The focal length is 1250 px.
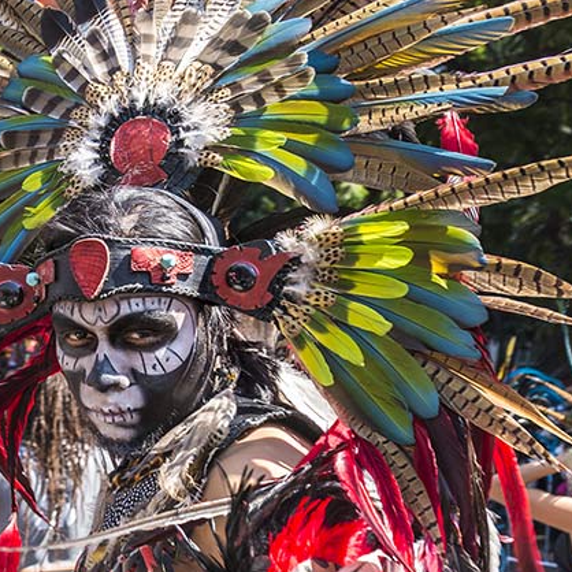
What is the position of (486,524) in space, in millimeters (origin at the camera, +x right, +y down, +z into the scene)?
(326, 388, 2037)

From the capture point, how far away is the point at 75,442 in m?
4.36

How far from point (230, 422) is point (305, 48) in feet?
2.02

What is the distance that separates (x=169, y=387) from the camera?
2.03m

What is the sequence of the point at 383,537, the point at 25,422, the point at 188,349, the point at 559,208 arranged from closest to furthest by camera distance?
the point at 383,537 → the point at 188,349 → the point at 25,422 → the point at 559,208

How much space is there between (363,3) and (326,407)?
0.74 metres

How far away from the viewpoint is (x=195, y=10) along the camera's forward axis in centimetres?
214

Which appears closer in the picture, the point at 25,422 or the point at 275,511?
the point at 275,511

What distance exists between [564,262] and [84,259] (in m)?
8.04

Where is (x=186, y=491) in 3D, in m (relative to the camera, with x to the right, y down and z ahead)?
(-0.15, 0.32, 1.90)

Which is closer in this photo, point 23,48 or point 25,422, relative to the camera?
point 23,48

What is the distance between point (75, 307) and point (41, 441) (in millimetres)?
2387

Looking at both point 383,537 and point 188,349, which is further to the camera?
point 188,349

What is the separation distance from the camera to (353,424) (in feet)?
6.01

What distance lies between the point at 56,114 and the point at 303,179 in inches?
18.0

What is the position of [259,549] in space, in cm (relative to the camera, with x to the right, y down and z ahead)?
(-4, 37, 175)

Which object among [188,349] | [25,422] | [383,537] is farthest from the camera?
[25,422]

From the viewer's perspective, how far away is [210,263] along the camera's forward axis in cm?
202

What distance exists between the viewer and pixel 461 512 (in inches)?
75.2

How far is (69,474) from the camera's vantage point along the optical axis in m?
4.40

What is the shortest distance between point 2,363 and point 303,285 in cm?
167

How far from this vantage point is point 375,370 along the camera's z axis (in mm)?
1852

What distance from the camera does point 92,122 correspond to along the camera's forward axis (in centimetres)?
212
